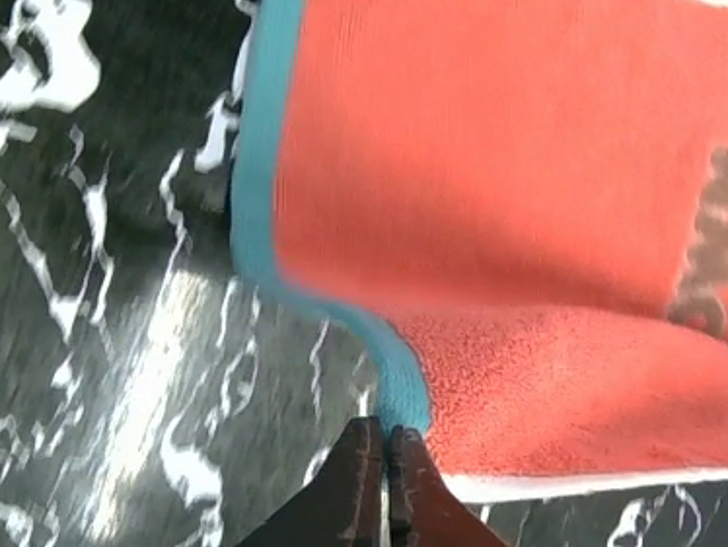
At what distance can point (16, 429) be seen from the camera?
23.4cm

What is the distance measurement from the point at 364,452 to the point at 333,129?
15.1cm

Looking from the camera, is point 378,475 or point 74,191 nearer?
point 378,475

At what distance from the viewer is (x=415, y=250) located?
0.261 m

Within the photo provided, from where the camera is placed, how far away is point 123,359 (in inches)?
9.57

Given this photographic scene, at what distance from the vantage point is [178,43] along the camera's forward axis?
0.233 metres

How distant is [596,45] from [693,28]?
5.0 cm

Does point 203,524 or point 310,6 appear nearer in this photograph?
point 310,6

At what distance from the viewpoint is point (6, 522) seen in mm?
238

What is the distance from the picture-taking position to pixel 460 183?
0.263m

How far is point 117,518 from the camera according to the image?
0.252 metres

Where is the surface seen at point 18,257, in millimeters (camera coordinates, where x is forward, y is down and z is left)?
(226, -4, 100)

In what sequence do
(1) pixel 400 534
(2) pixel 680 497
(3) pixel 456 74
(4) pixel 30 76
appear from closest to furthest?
(1) pixel 400 534, (4) pixel 30 76, (3) pixel 456 74, (2) pixel 680 497

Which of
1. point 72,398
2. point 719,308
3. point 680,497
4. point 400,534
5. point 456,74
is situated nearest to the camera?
point 400,534

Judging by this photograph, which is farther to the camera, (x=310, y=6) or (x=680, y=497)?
(x=680, y=497)

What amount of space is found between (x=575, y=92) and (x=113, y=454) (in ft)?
0.672

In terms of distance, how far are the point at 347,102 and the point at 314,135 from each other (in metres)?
0.015

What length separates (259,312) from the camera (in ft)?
0.845

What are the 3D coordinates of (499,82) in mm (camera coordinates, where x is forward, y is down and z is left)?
(267, -65, -47)

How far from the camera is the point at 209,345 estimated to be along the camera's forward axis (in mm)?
253

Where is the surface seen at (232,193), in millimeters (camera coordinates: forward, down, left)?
(247, -25, 42)

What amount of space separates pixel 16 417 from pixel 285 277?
3.70 inches

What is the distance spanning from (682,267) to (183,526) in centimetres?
21.5
